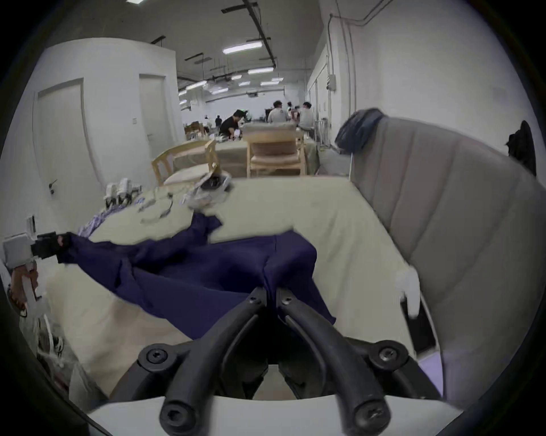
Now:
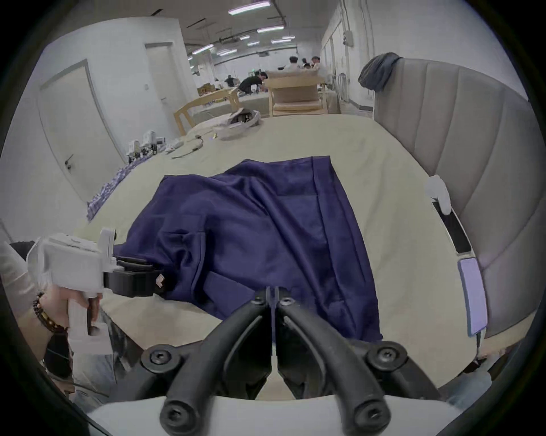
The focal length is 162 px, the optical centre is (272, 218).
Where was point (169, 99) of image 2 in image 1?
[155, 136]
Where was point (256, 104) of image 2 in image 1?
[235, 154]
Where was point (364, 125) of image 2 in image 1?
[338, 192]
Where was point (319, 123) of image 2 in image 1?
[289, 191]
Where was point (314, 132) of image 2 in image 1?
[281, 207]
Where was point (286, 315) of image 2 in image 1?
on the gripper
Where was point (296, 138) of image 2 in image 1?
[260, 217]
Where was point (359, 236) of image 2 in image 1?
hidden
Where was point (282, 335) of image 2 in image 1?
on the gripper
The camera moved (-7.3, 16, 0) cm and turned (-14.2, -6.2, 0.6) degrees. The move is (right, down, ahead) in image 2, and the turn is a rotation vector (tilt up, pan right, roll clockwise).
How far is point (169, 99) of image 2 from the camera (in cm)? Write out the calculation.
In image 1: (155, 136)
Lens distortion: too large to triangulate
Depth by eye ≈ 210.4 cm
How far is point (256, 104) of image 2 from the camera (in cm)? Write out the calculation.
In image 1: (235, 154)
Lens distortion: too large to triangulate
Depth by eye ≈ 161.8 cm
